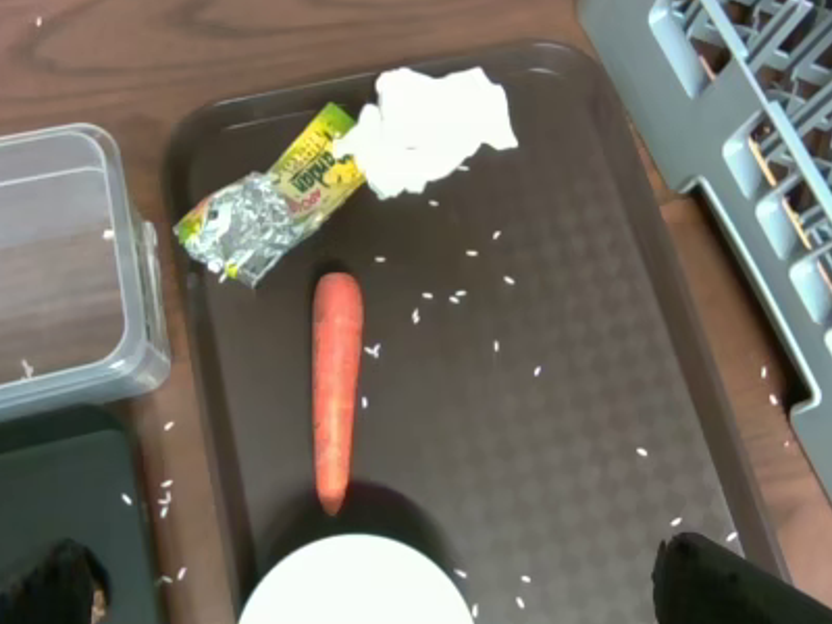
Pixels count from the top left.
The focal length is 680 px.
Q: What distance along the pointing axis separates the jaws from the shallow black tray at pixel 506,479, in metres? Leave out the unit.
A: 0.244
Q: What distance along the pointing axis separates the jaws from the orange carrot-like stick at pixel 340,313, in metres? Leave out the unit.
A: 0.281
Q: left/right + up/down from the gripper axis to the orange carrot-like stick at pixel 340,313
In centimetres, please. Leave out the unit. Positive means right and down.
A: [-2.0, 8.9]
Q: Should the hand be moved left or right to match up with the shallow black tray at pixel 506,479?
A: right
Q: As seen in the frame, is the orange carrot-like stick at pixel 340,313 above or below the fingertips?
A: above
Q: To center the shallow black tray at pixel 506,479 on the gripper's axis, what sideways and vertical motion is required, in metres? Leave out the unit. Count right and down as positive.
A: [0.076, 0.178]
